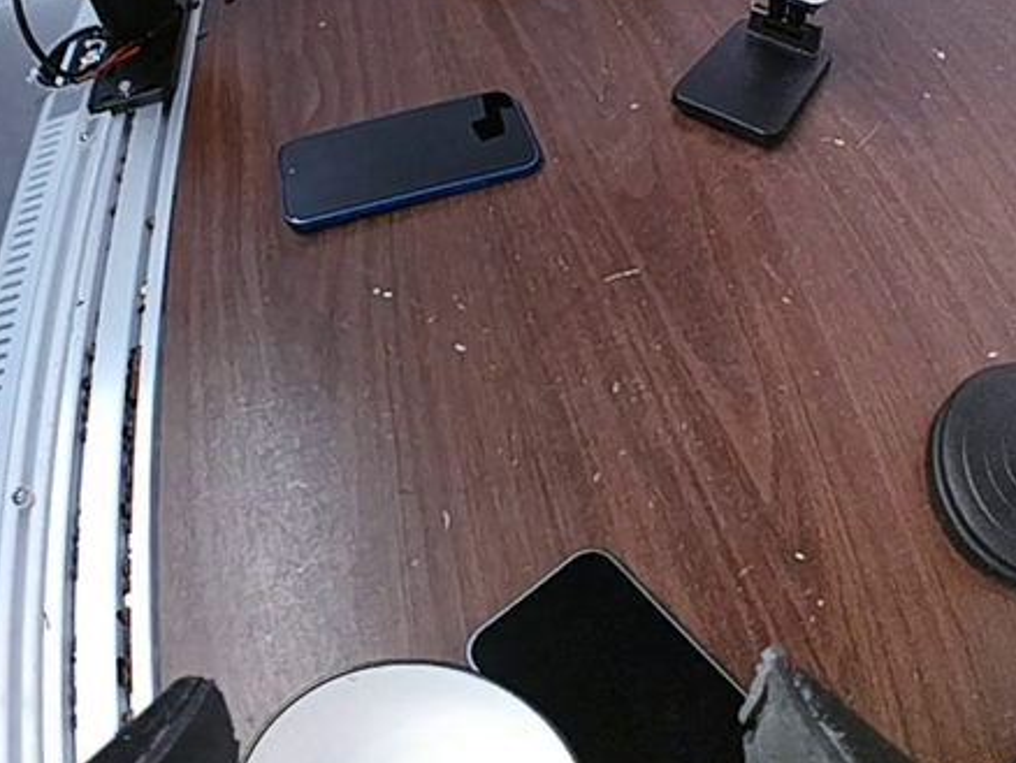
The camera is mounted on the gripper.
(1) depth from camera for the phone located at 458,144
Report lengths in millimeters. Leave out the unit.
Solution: 449
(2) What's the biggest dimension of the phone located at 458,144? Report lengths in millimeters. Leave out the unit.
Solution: 148
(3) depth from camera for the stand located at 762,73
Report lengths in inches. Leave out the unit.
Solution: 18.0
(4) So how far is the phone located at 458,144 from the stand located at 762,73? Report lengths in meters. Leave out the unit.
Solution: 0.196
